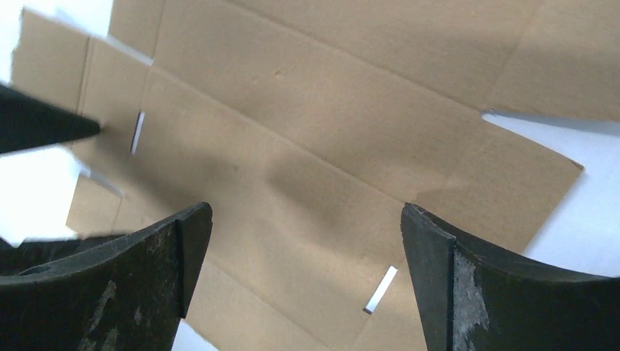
Estimate the distance between the camera and the surface at (62, 7).
(A) 39.3 cm (B) 22.1 cm
-> (B) 22.1 cm
What's the distance to the surface at (333, 79) from the camera position?
(A) 27.0 cm (B) 8.9 cm (C) 15.5 cm (D) 46.9 cm
-> (C) 15.5 cm
Give the depth of the surface at (310, 210) relative to the camera.
(A) 32.4 cm (B) 17.3 cm (C) 60.7 cm (D) 113.6 cm
-> (B) 17.3 cm
How far from the camera would you say the surface at (41, 332) is?
(A) 6.1 cm (B) 10.7 cm
-> (A) 6.1 cm
Range to the surface at (191, 338)?
(A) 22.8 cm (B) 14.8 cm
-> (A) 22.8 cm
The surface at (346, 170) is how far from the camera?
(A) 3.4 cm (B) 16.1 cm (C) 7.3 cm
-> (B) 16.1 cm
Distance of the surface at (383, 16) from the lens?
(A) 6.8 cm (B) 14.1 cm (C) 29.3 cm (D) 3.3 cm
-> (B) 14.1 cm
